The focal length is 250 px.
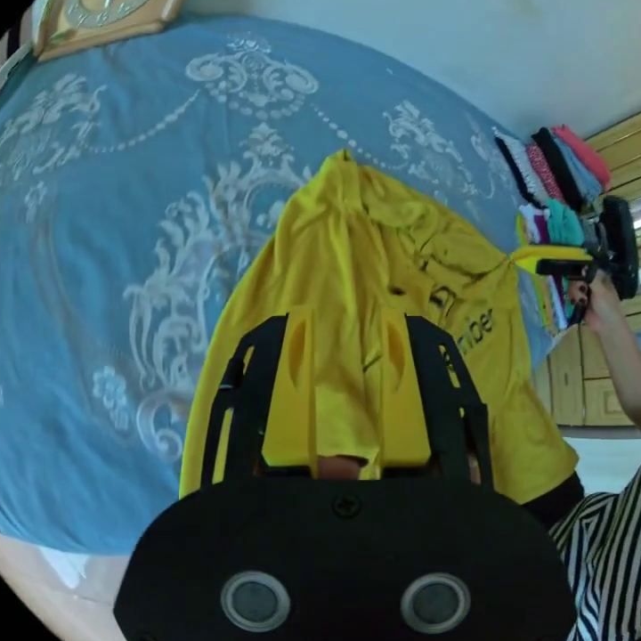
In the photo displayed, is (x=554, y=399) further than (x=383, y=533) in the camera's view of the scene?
Yes

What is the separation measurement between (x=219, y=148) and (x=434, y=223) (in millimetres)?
413

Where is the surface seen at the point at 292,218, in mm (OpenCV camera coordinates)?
(-42, -146, 342)

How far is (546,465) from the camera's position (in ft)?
1.215

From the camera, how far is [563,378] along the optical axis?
1.494 metres

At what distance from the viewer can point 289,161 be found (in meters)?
0.375

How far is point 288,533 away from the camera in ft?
0.140

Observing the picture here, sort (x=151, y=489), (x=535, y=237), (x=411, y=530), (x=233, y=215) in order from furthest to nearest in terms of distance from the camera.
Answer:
(x=535, y=237) > (x=233, y=215) > (x=151, y=489) > (x=411, y=530)

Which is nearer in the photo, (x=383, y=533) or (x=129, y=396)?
(x=383, y=533)

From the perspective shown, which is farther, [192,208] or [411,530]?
[192,208]

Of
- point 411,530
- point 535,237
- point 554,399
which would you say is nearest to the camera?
point 411,530

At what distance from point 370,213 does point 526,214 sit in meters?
0.722

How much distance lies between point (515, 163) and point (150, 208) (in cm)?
135.3

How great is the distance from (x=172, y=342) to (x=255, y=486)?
0.270 metres

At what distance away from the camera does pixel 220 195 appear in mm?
322

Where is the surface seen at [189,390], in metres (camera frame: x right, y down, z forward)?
(-0.155, 0.081, 0.267)

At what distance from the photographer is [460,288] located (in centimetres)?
44.6

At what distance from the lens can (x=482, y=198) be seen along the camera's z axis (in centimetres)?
61.3

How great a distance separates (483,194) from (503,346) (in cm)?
49.6

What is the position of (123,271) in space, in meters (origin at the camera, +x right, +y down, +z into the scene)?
(-0.249, -0.060, 0.258)

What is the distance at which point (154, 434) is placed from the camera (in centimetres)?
24.0

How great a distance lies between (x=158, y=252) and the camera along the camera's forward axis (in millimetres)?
278

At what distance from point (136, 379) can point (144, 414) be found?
41 mm
